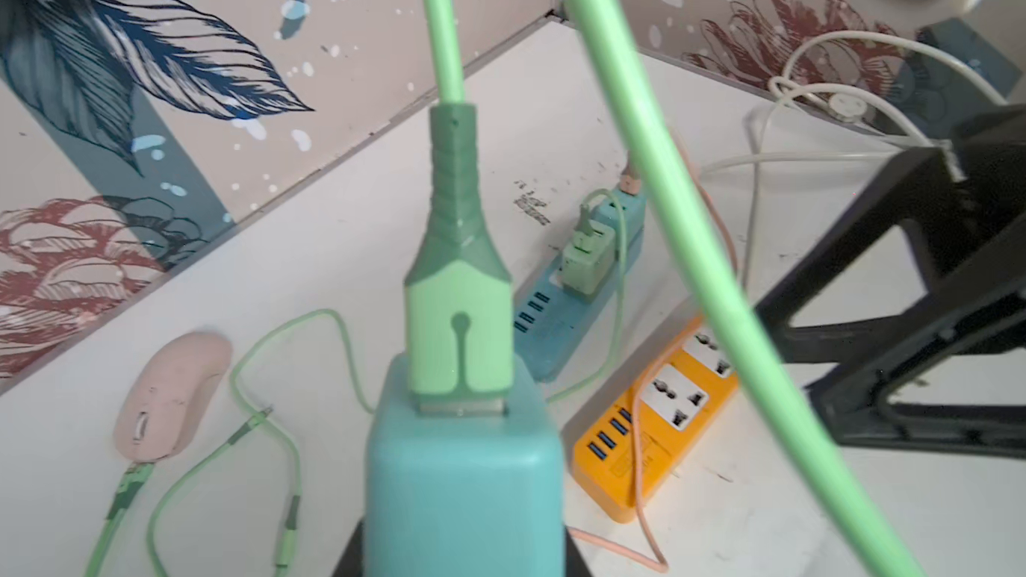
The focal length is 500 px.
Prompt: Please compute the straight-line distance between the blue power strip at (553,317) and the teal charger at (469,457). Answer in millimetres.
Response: I get 341 mm.

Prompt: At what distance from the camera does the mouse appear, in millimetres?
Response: 397 mm.

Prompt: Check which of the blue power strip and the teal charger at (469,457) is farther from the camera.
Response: It would be the blue power strip.

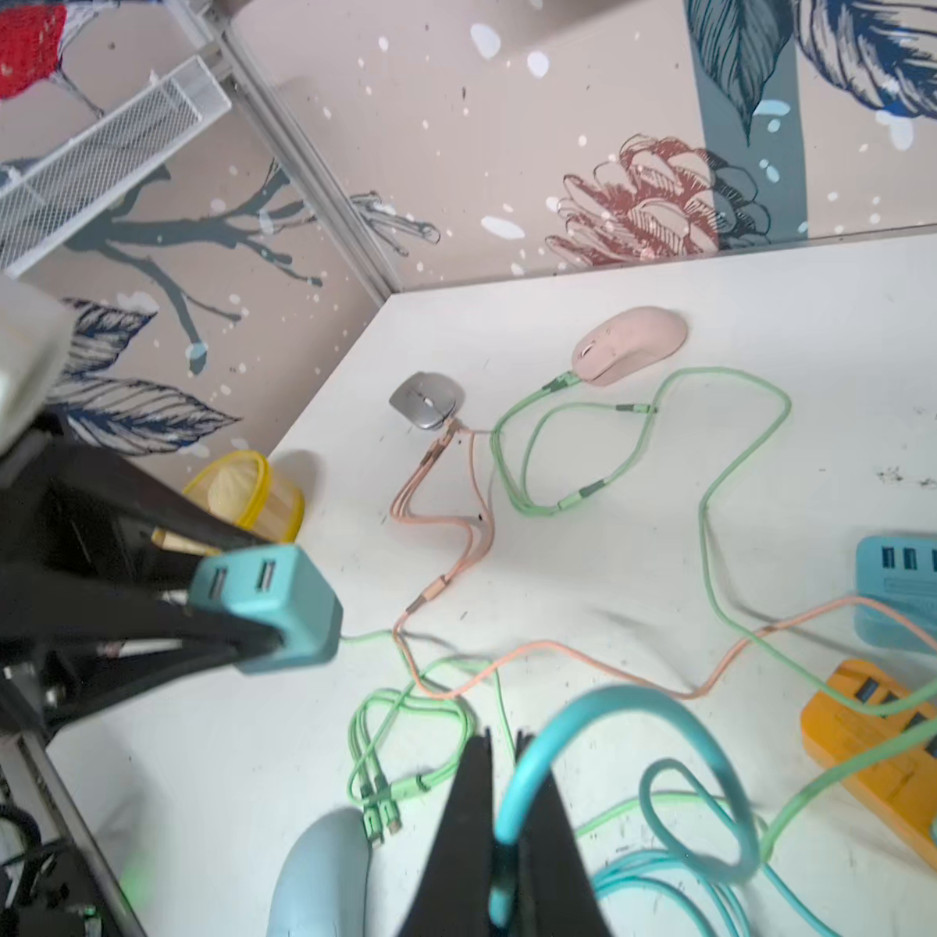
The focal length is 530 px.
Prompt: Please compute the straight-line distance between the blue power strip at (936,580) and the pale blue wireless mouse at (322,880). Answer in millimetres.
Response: I get 386 mm.

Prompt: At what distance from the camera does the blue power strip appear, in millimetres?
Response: 272 mm.

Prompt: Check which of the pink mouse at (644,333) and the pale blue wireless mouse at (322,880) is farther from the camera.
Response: It would be the pink mouse.

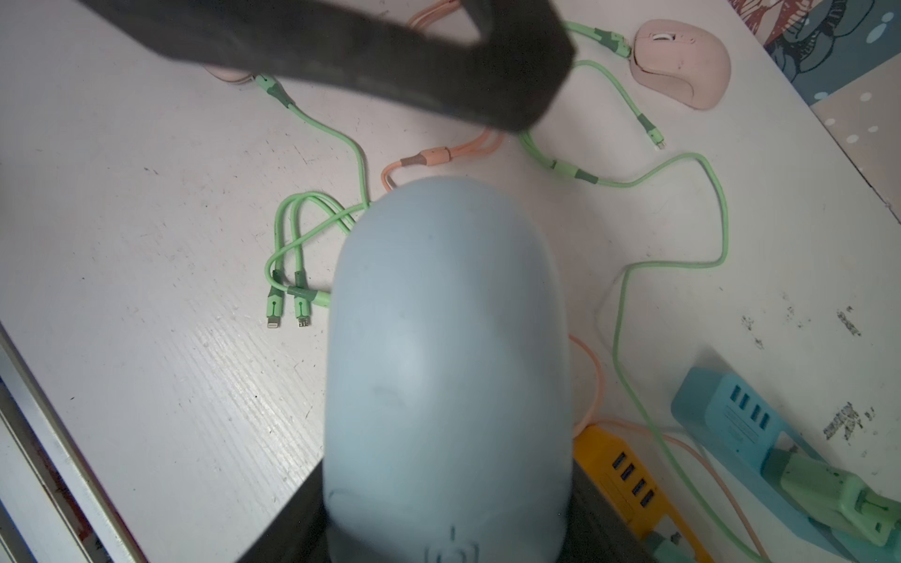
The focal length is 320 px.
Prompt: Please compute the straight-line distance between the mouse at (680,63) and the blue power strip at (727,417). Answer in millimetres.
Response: I get 292 mm.

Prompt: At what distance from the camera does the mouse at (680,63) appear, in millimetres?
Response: 295 mm.

